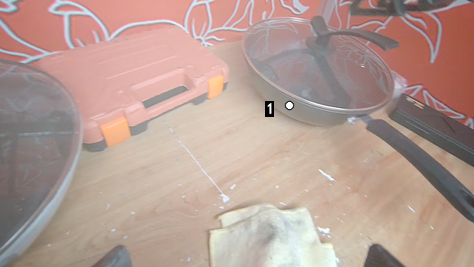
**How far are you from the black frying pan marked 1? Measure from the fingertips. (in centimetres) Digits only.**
32.8

